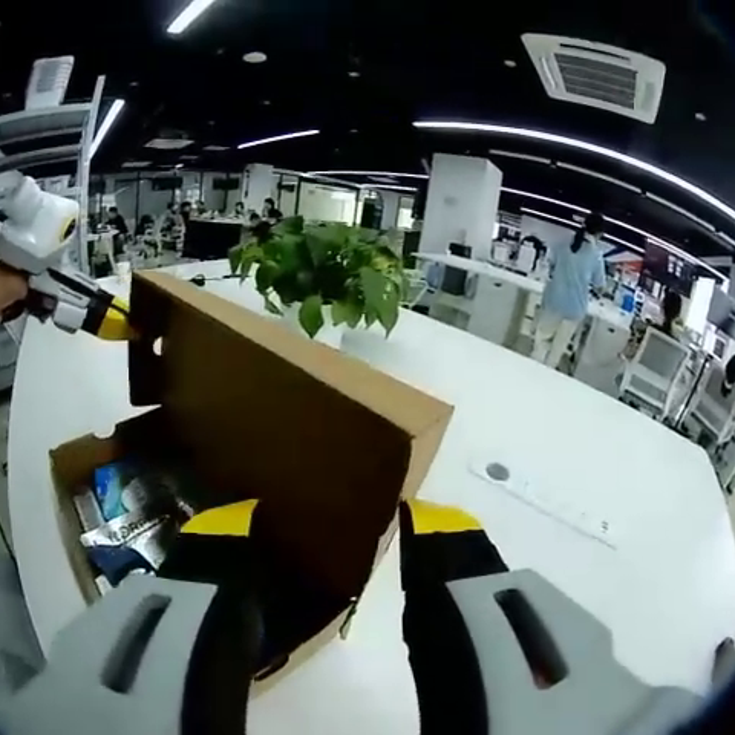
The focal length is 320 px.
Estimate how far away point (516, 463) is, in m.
0.437
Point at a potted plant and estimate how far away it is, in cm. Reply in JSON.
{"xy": [336, 274], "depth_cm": 57.9}
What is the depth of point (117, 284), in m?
1.143
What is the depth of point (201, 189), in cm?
566.6
